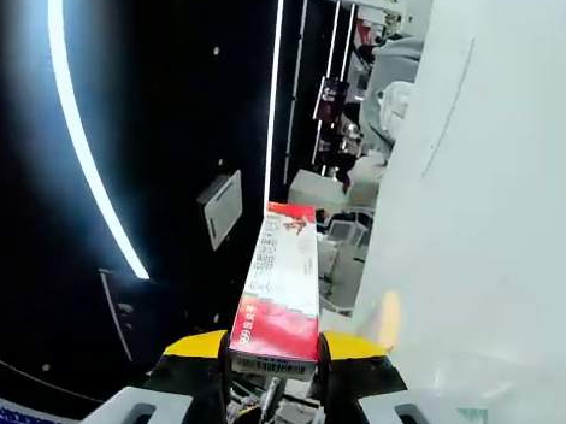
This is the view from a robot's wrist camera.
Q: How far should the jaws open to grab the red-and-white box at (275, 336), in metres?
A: 0.039
